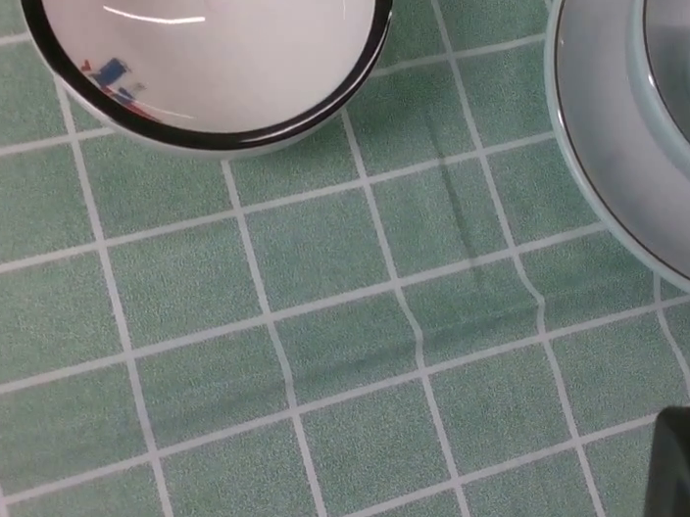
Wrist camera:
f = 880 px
Prompt: The spot at pixel (657, 339) is how far from the camera, in mm? Just the number.
Response: 333

Prompt: What's the camera's distance to the spot at pixel (300, 398), in mm? Just the number.
Response: 310

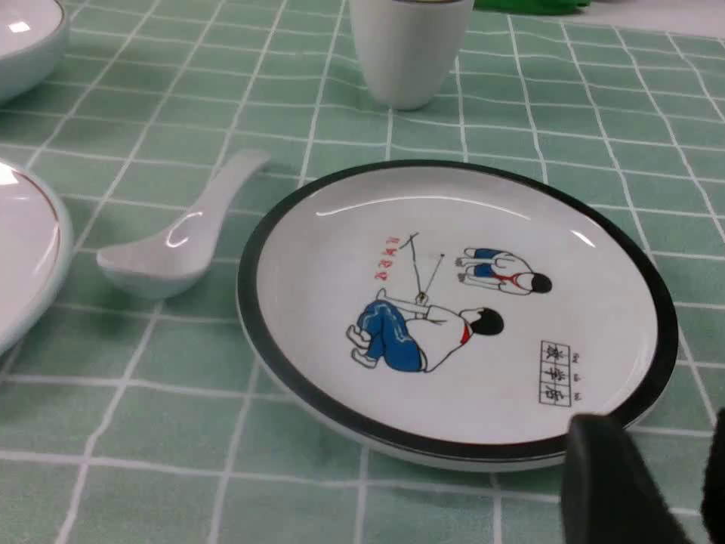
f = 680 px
Prompt: The spot at pixel (47, 405) is how far from the camera, in mm? Just the number.
Response: 263

Prompt: What's the camera's distance to the spot at pixel (158, 72), in mm? Just the number.
Response: 461

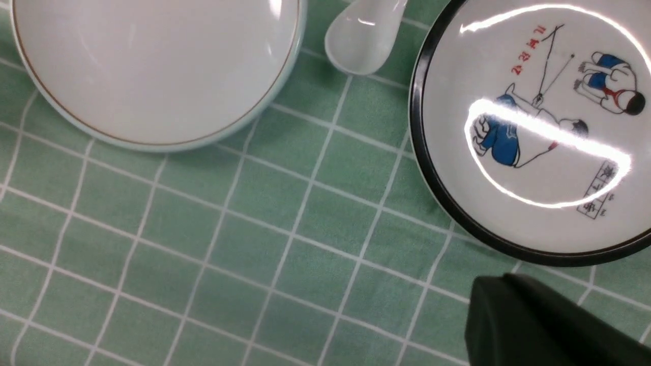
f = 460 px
Prompt: The spot at pixel (433, 279) is how far from the camera, in mm? Just the number.
Response: 305

Prompt: What's the camera's distance to the spot at pixel (175, 324), in mm? Just the number.
Response: 311

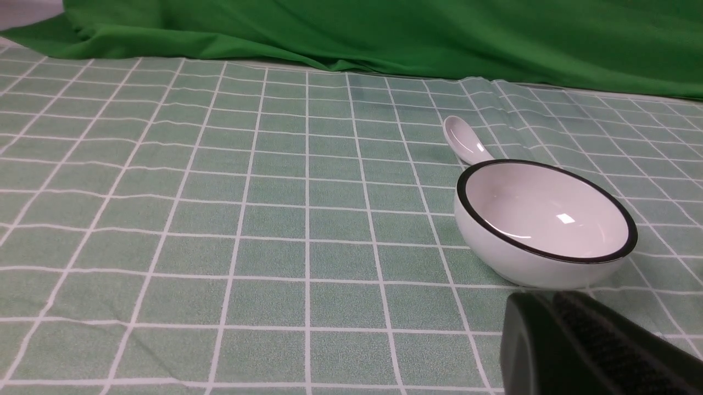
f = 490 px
Prompt: The spot at pixel (328, 228) is how far from the camera, in mm? Just the number.
Response: 358

Prompt: What's the camera's distance to the spot at pixel (299, 299), in mm? Just the number.
Response: 301

